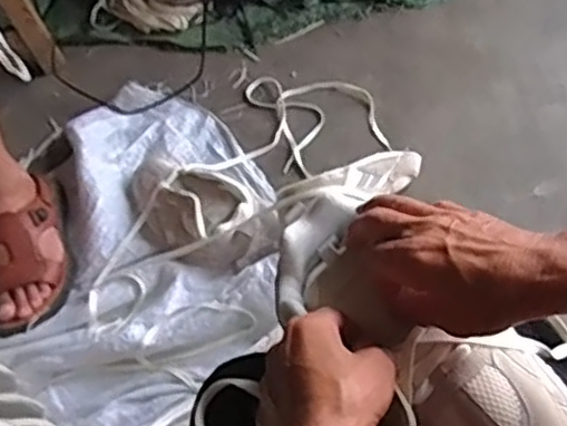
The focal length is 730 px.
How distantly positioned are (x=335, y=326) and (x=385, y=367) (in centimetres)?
4.0

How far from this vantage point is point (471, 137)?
4.377ft

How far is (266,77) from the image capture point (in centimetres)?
151.5

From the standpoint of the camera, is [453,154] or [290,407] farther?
[453,154]

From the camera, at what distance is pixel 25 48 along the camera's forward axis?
60.85 inches

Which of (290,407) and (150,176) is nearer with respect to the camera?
(290,407)

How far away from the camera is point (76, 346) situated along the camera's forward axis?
1.214 meters

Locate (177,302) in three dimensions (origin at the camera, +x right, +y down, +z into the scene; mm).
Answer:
(-151, 138, 1184)

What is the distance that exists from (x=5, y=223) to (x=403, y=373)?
37.63 inches

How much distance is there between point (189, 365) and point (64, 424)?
0.635 feet

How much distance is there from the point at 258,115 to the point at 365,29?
0.316 meters

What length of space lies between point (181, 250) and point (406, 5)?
0.748m

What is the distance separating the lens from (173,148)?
4.674ft

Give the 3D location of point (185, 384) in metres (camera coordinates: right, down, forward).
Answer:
(-0.133, 0.251, 1.125)

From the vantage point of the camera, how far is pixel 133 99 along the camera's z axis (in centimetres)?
153.4

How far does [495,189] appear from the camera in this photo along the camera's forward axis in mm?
1264

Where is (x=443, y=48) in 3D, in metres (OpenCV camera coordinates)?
(0.334, -0.339, 1.488)

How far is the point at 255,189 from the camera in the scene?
1345 mm

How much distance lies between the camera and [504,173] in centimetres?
128.3

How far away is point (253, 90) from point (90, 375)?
24.31 inches
